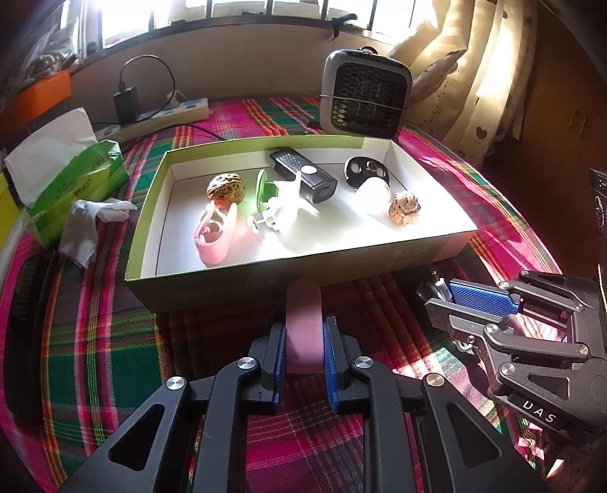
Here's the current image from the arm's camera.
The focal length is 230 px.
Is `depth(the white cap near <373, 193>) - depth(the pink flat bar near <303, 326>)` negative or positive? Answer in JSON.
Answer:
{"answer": "positive"}
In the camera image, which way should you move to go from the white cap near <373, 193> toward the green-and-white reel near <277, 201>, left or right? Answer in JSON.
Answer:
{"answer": "left"}
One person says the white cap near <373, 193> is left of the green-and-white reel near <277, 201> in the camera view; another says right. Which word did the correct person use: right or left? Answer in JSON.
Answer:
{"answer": "right"}
